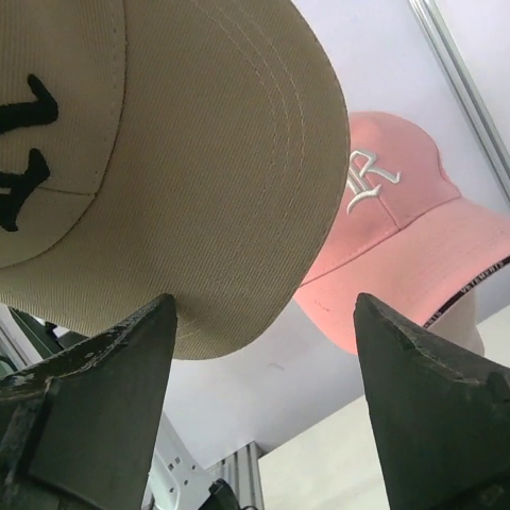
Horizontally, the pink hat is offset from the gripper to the right.
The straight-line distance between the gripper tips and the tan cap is 70 mm.
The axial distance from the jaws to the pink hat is 91 mm.
